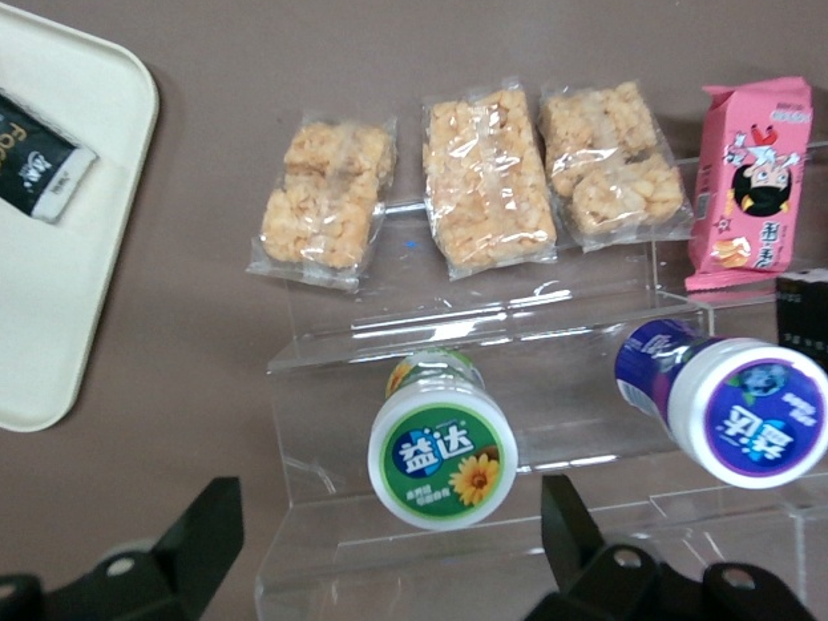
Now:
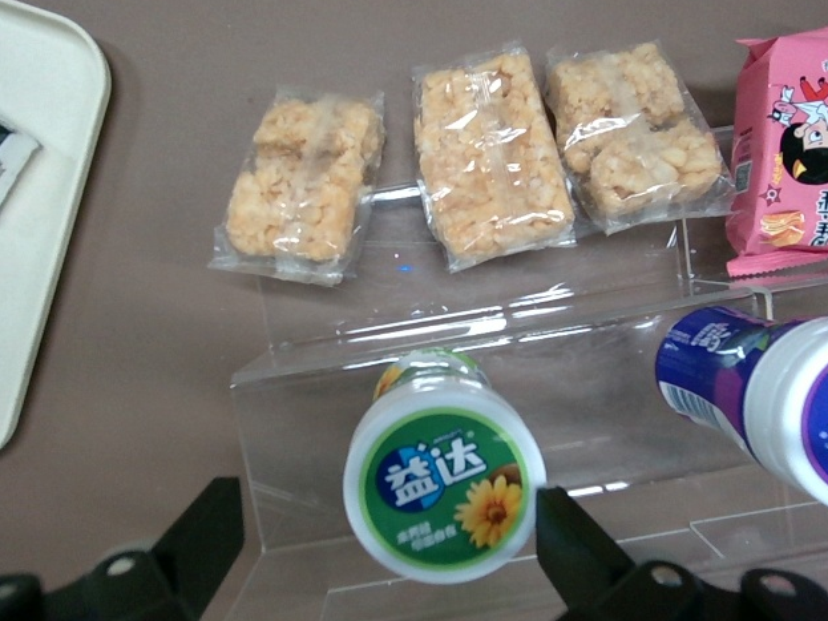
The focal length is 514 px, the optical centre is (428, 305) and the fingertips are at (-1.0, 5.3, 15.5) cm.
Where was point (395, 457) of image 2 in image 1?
[406, 437]
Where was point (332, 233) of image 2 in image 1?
[351, 245]
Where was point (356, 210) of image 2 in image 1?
[371, 225]
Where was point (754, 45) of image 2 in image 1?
[716, 94]
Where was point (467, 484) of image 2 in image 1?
[459, 459]
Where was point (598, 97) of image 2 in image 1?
[582, 131]
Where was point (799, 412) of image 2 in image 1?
[703, 411]
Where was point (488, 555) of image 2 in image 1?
[472, 511]
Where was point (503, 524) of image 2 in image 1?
[484, 489]
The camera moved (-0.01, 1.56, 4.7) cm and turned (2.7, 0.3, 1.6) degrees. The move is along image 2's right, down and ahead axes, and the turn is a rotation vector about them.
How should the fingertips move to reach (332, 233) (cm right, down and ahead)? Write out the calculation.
Match in image 1: (351, 245)
Lens distortion: small
Corrected for the turn = (351, 245) rotated by (-2.7, -0.3, -1.6) degrees = (347, 272)
Shift in y = 272 - 233 = 39 px
Pixels from centre = 272 - 305 = -33 px
Depth = (focal length · move down - pixels from centre · move ahead) / shift = (514 · 1.56 - (-33) · 4.7) / 39 = (801.84 - (-155.1)) / 39 = 956.94 / 39 = 24.5 cm
Right of the camera = (x - centre x) · depth / focal length = (332 - 428) · 24.5 / 514 = -4.6 cm
Down from the camera = (y - centre y) · depth / focal length = (233 - 305) · 24.5 / 514 = -3.4 cm
Offset = (right, down, depth) - fingertips = (-4.6, -3.4, 24.5) - (-1.0, 5.3, 15.5) = (-3.6, -8.7, 9.0) cm
Between the fingers? no
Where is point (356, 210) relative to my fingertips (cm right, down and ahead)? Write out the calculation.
Match in image 1: (371, 225)
Lens distortion: small
Corrected for the turn = (371, 225) rotated by (-2.7, -0.3, -1.6) degrees = (367, 251)
Shift in y = 251 - 210 = 41 px
Pixels from centre = 251 - 305 = -54 px
Depth = (focal length · move down - pixels from centre · move ahead) / shift = (514 · 1.56 - (-54) · 4.7) / 41 = (801.84 - (-253.8)) / 41 = 1055.64 / 41 = 25.7 cm
Right of the camera = (x - centre x) · depth / focal length = (356 - 428) · 25.7 / 514 = -3.6 cm
Down from the camera = (y - centre y) · depth / focal length = (210 - 305) · 25.7 / 514 = -4.8 cm
Offset = (right, down, depth) - fingertips = (-3.6, -4.8, 25.7) - (-1.0, 5.3, 15.5) = (-2.6, -10.1, 10.2) cm
Between the fingers? no
